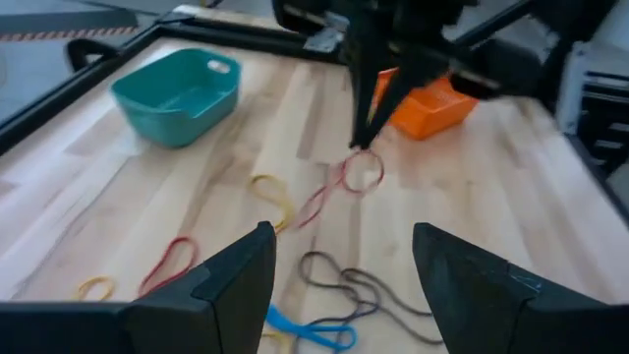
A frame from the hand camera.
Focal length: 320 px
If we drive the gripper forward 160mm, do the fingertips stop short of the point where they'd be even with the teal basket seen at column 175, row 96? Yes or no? Yes.
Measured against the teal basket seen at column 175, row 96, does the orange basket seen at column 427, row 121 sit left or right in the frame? right
